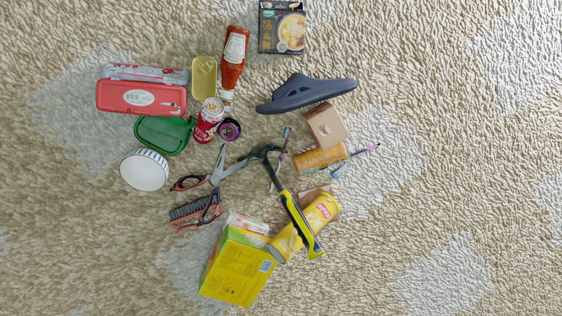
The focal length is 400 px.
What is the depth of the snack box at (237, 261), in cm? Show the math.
Endpoints: (257, 233), (222, 301)
True size: about 20.6 cm
Size in the image = sqrt((257 - 222)^2 + (301 - 233)^2) = 76 px
Depth = focal length * true size / size in the image = 400 * 20.6 / 76 = 108.4 cm
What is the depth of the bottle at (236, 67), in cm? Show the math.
Endpoints: (240, 27), (225, 111)
True size: about 21.1 cm
Size in the image = sqrt((240 - 225)^2 + (111 - 27)^2) = 85 px
Depth = focal length * true size / size in the image = 400 * 21.1 / 85 = 99.3 cm
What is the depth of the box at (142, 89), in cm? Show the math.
Endpoints: (95, 87), (186, 95)
True size: about 21.3 cm
Size in the image = sqrt((186 - 95)^2 + (95 - 87)^2) = 91 px
Depth = focal length * true size / size in the image = 400 * 21.3 / 91 = 93.6 cm
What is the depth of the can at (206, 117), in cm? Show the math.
Endpoints: (217, 98), (199, 143)
True size: about 11.7 cm
Size in the image = sqrt((217 - 199)^2 + (143 - 98)^2) = 48 px
Depth = focal length * true size / size in the image = 400 * 11.7 / 48 = 97.5 cm
